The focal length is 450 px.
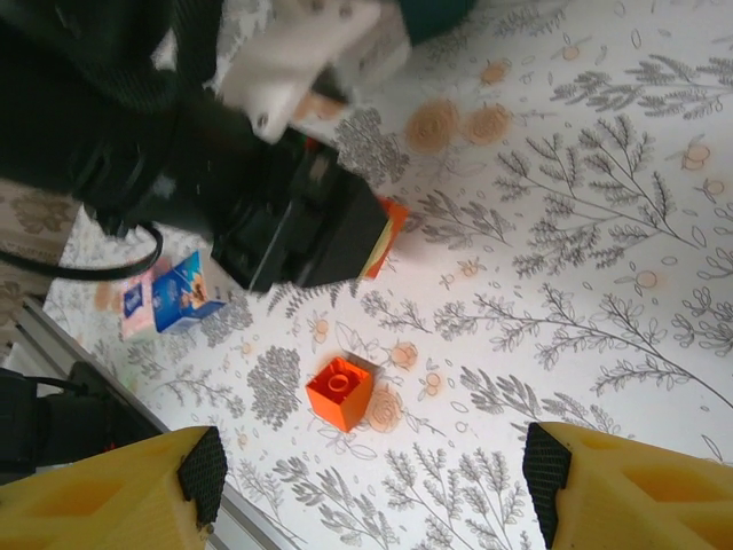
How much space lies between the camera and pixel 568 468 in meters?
0.075

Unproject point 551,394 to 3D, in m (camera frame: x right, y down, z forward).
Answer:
(0.098, 0.065, 0.240)

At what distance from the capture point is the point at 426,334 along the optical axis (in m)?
0.287

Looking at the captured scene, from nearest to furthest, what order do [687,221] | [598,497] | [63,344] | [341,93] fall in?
[598,497]
[341,93]
[687,221]
[63,344]

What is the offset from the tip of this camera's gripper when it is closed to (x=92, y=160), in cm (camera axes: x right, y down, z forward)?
(-8.6, -7.0, 4.2)

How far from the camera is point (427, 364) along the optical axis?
28.2 cm

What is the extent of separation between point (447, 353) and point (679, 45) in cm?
21.5

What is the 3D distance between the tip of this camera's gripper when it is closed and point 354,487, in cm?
22.5

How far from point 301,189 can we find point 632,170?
0.605ft

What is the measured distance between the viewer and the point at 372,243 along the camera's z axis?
0.735ft

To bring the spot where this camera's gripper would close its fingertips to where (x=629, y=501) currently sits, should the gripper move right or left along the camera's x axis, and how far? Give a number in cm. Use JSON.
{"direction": "right", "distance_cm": 3.4}

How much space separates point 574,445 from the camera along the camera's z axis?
3.04 inches

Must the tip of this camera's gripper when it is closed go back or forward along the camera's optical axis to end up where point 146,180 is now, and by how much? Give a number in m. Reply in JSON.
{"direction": "forward", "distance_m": 0.056}

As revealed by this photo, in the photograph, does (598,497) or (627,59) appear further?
(627,59)

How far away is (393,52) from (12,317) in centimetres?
70.5

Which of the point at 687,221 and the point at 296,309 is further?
the point at 296,309

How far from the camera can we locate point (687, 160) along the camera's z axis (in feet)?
0.748

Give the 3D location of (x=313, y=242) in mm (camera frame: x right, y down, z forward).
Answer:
(-25, -14, 201)

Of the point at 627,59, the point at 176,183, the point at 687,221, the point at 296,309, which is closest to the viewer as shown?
the point at 176,183

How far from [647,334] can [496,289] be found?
0.267 ft

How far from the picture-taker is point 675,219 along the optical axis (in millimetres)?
225

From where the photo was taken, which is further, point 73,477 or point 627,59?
point 627,59

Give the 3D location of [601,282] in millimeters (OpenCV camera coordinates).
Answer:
(124, 4, 238)

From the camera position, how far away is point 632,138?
245 mm

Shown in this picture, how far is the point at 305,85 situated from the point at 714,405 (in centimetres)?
22.7

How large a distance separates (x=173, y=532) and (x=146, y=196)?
11.6cm

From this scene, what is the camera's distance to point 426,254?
0.299m
